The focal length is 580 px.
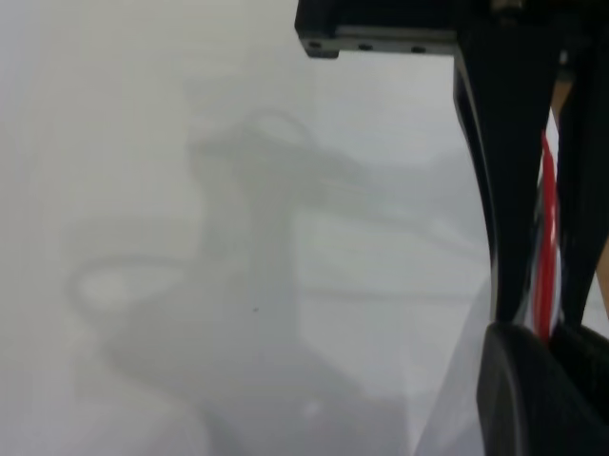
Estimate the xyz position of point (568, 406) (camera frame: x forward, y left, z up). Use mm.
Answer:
(92, -40, -27)

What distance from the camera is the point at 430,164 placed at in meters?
0.514

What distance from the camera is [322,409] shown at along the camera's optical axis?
0.336 meters

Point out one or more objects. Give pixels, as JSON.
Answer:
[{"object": "red zipper", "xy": [545, 256]}]

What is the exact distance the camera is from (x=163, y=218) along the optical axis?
1.228 feet

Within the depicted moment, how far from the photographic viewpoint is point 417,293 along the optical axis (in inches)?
16.51

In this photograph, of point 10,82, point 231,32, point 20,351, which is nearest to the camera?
point 20,351

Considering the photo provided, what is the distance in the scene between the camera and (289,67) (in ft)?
1.696

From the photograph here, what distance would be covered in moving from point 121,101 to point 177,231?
0.116 metres

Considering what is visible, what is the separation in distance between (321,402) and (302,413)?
0.048 ft

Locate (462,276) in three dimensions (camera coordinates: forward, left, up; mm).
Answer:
(447, -116, -32)

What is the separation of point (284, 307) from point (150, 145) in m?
0.148

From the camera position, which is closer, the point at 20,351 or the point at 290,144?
the point at 20,351

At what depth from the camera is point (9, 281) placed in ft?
1.030

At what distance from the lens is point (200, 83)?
1.517 ft

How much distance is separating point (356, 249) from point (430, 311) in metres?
0.068

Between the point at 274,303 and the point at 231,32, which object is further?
the point at 231,32

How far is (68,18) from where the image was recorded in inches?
17.45
